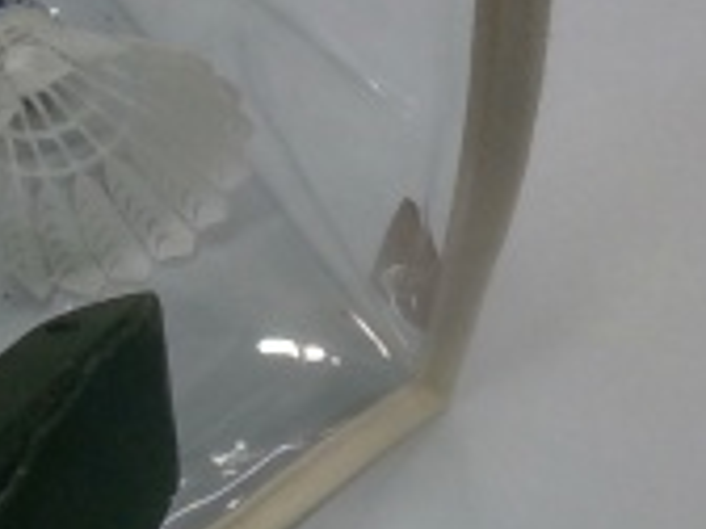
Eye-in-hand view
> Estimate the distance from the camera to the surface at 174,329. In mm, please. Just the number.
225
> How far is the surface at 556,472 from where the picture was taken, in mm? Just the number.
231
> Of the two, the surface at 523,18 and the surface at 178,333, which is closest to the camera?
surface at 523,18
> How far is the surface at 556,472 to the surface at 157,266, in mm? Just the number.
113
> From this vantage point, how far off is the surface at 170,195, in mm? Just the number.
232
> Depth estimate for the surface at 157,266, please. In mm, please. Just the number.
230
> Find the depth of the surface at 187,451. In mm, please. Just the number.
212
